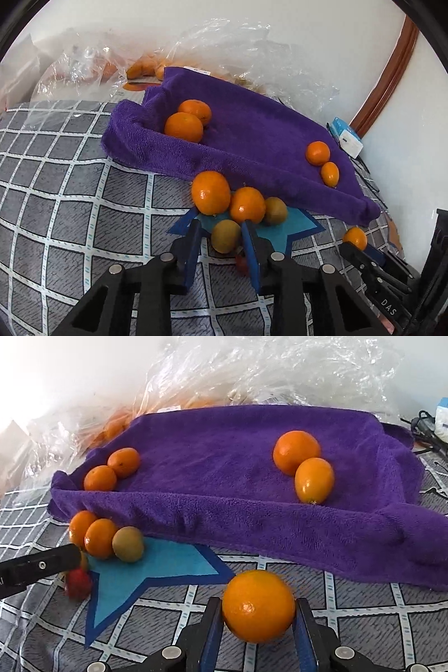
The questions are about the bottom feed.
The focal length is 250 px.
**How far apart, point to point, are the orange at (258, 606) and the purple towel at (233, 491) in inches? Digits only.**
5.4

**Tell me which of the purple towel at (233, 491) and the grey checked cover at (397, 651) sits nearer to the lens.**
grey checked cover

**Estimate the orange at (258, 606)'s real width, not how big it looks in the image. Measure in inches. Digits only.**
1.3

**What's the distance from my viewpoint to the orange at (258, 606) in inches? Digits only.**
4.1

